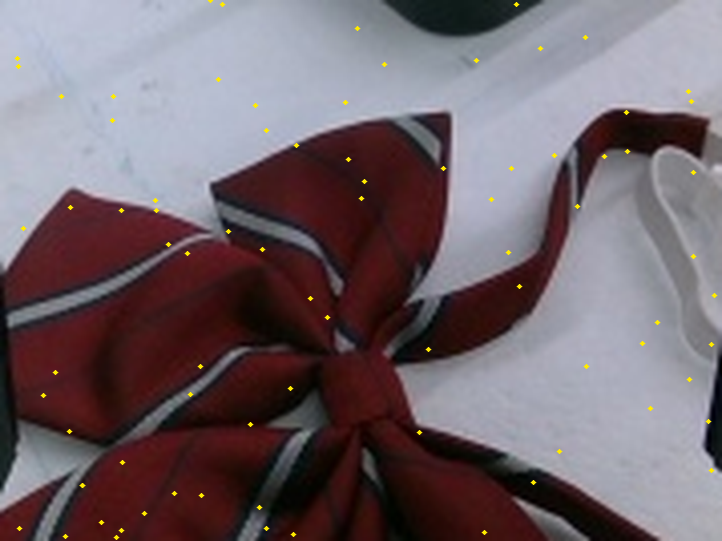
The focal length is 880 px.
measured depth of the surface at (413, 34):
24 cm
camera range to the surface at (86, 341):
19 cm
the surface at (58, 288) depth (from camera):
19 cm
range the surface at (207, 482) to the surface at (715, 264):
12 cm
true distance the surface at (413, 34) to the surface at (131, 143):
8 cm
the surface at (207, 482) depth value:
16 cm
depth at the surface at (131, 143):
23 cm
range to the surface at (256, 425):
17 cm
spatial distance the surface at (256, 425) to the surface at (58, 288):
6 cm
